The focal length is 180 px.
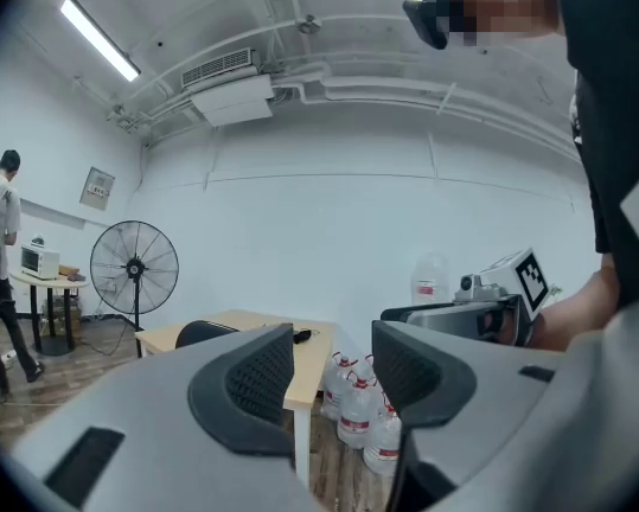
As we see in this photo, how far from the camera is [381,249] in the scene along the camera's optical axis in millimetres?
1598

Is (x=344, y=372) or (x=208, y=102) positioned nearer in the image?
(x=344, y=372)

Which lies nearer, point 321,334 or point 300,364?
point 300,364

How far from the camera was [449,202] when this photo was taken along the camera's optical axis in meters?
1.515

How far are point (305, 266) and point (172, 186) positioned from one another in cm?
235.6

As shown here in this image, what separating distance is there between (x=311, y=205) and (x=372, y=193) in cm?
62.9

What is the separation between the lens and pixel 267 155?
1.904 meters

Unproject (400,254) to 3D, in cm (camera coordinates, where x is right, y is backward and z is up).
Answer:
(74.6, -156.6, 0.9)

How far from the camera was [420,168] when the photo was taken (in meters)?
1.591

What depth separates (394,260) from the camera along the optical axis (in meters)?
1.570

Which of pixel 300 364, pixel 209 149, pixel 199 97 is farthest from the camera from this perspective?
pixel 209 149

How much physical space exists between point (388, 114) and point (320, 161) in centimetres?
108.3

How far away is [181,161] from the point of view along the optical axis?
2.169m

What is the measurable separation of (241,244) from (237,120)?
1.577m

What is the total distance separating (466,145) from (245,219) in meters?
2.753

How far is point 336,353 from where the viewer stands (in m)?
1.477

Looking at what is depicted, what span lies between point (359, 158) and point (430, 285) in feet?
4.725

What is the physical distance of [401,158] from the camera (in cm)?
163.4

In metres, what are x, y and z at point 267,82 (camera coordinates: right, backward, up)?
(-0.554, -1.282, 1.691)

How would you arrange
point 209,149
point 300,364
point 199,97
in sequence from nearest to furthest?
point 300,364
point 199,97
point 209,149

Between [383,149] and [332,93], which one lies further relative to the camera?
[383,149]

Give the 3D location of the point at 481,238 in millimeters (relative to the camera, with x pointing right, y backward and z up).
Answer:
(1669, -1430, 147)

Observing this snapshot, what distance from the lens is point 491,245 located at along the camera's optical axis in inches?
55.28
